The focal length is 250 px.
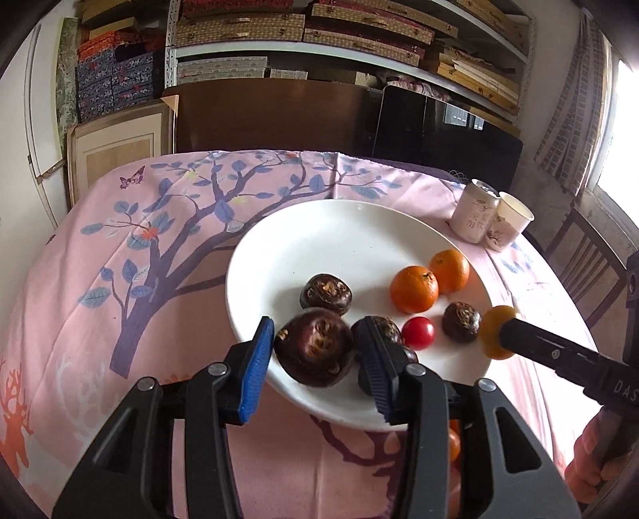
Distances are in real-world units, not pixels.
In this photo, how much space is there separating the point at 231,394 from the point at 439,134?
1.227 meters

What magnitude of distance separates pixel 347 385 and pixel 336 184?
31.4 cm

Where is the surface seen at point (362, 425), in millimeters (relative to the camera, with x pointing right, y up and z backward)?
(27, -94, -118)

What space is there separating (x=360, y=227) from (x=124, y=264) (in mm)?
286

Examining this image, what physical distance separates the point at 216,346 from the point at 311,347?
110 mm

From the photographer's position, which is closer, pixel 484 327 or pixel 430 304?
pixel 484 327

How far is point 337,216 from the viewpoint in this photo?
293mm

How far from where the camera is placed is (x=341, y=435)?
141 mm

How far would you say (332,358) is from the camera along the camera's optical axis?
10.5 centimetres

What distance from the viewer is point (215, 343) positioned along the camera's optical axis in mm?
179

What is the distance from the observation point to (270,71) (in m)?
0.804

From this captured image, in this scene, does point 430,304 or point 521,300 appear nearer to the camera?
point 430,304

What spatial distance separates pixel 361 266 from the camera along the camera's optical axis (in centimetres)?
25.9

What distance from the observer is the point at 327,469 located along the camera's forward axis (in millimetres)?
122

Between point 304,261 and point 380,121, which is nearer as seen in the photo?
point 304,261

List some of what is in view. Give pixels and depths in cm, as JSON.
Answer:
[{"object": "small red fruit", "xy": [417, 332], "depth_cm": 17.6}, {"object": "white oval plate", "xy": [320, 236], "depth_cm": 27.5}, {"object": "dark brown round fruit", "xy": [314, 351], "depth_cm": 10.4}]

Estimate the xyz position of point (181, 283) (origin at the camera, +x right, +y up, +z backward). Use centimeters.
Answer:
(-13.1, -2.0, -21.5)

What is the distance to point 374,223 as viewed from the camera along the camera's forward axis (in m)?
0.299
